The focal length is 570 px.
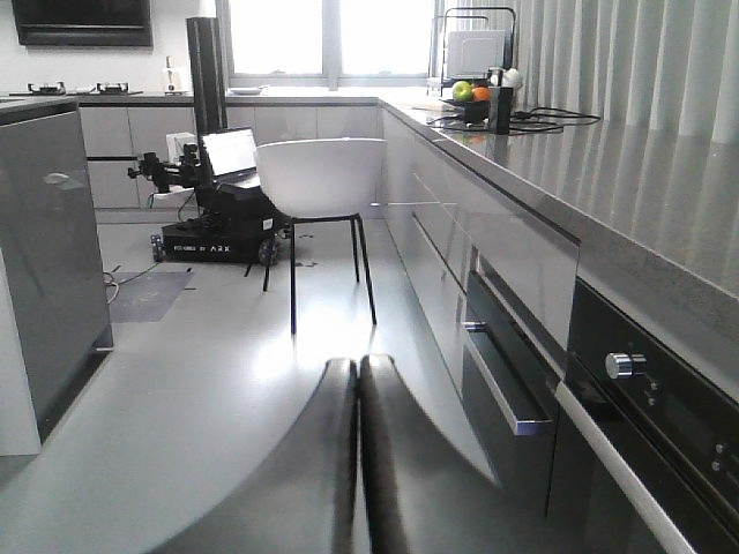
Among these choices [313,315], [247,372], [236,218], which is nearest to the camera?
[247,372]

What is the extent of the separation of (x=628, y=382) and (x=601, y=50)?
173.2 centimetres

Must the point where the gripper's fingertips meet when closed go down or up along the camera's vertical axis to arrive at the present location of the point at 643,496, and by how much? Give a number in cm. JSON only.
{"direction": "down", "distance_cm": 25.1}

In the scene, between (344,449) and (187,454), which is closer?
(344,449)

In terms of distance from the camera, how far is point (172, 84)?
4.098m

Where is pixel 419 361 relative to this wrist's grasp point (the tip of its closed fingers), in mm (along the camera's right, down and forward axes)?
(241, 384, 2024)

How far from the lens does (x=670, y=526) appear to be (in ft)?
1.996

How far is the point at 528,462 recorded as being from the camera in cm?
112.7

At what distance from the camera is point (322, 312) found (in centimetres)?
259.7

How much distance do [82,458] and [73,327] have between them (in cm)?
48.8

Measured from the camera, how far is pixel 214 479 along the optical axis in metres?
1.527

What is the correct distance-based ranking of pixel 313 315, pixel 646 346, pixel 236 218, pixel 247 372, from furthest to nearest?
pixel 236 218 → pixel 313 315 → pixel 247 372 → pixel 646 346

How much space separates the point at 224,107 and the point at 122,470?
229.2 cm

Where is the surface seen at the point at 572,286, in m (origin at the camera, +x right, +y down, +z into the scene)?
(0.328, 0.053, 0.868)

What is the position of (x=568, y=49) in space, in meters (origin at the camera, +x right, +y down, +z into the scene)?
(0.904, -0.861, 2.440)

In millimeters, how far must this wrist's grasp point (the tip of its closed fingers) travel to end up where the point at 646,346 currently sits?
655

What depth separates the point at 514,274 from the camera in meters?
1.143

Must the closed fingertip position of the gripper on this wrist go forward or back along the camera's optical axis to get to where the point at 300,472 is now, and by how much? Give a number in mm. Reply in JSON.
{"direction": "back", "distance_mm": 46}

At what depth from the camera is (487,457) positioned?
1478 mm

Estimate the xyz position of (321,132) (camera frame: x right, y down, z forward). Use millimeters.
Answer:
(-241, -848, 4040)

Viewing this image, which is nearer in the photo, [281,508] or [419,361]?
[281,508]

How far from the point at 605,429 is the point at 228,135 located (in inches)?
109.24

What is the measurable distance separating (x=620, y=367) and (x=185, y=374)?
1672 mm

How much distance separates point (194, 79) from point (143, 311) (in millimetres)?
1386

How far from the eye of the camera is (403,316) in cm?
253.1

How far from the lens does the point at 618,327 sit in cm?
73.6
